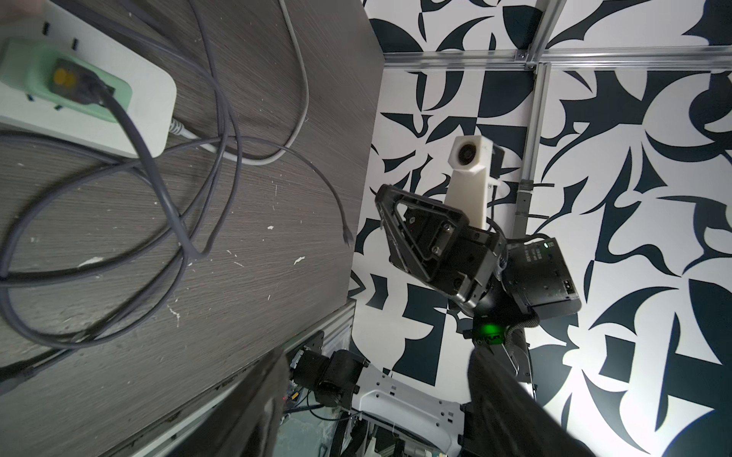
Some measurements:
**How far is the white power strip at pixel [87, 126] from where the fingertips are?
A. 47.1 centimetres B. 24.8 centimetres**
B.

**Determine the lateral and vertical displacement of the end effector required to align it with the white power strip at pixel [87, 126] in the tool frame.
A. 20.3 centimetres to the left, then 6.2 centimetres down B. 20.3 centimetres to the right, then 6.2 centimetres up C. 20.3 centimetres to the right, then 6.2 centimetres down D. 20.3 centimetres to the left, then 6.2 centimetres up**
D.

